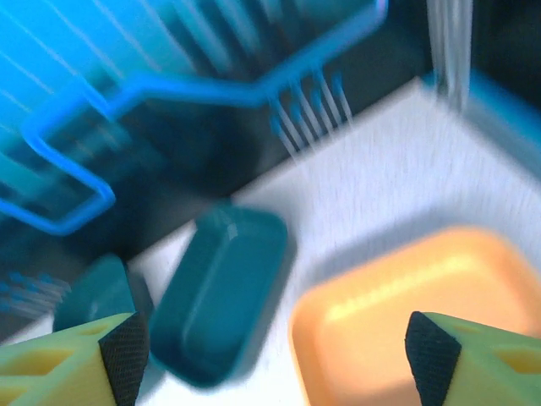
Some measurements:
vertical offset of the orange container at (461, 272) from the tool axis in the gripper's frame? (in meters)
0.163 meters down.

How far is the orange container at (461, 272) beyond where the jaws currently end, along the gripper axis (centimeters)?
23.8 centimeters.

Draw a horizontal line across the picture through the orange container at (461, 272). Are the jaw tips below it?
Yes.

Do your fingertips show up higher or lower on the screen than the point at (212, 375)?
Higher.

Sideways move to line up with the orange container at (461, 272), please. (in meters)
0.215 meters to the right.

